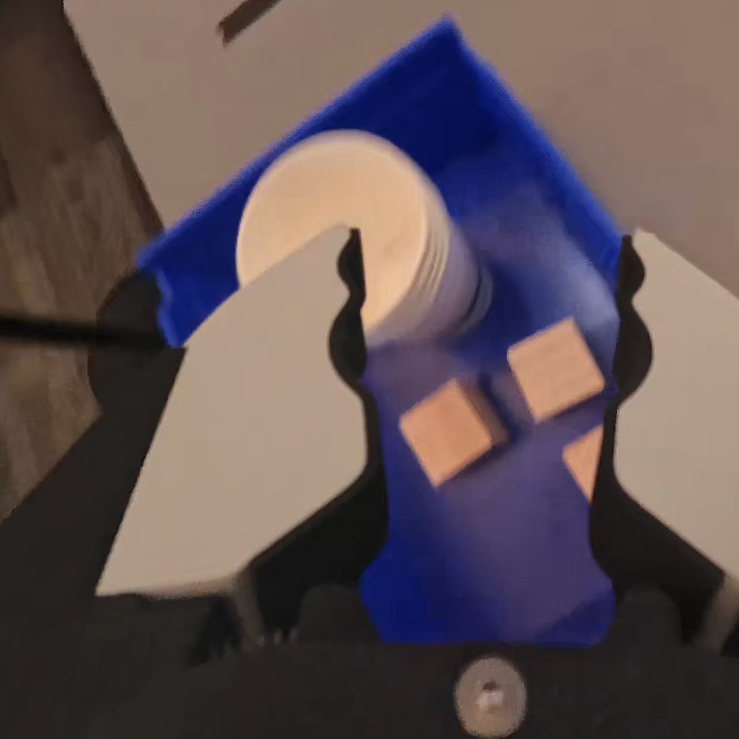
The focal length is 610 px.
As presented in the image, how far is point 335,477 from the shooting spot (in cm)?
7.6

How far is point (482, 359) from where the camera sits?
360 mm

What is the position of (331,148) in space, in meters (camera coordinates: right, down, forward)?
(-0.015, -0.097, 0.259)

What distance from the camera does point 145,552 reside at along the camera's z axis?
0.073m

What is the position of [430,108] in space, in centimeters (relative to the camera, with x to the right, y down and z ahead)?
(3.5, -14.8, 32.3)

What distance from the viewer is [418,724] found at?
5.2 cm

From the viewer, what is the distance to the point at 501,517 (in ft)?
1.150

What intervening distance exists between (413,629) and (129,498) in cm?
29.9

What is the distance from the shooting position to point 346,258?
0.115 metres

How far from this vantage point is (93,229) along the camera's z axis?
163.8 cm

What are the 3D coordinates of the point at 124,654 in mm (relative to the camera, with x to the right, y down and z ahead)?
(-21, 25, 65)

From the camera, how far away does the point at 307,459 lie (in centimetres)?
7.9

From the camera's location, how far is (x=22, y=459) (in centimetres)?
167.2
